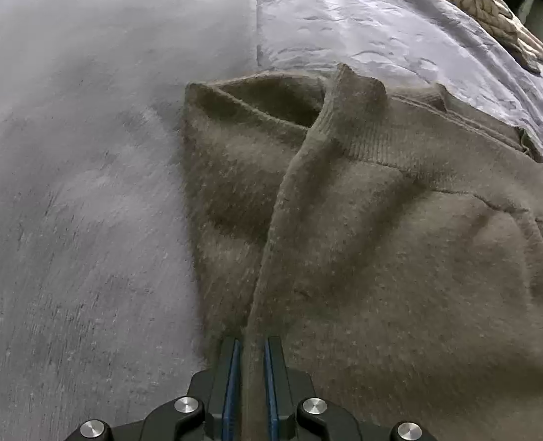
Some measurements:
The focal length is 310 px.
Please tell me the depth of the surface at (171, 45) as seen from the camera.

22.1 centimeters

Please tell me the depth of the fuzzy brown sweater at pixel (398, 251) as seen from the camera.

14.9 centimeters

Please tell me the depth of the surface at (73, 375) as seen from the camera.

11.7 centimeters

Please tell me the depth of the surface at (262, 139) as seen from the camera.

17.0 centimeters

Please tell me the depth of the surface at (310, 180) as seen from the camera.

15.6 centimeters

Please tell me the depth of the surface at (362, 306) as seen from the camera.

13.5 centimeters

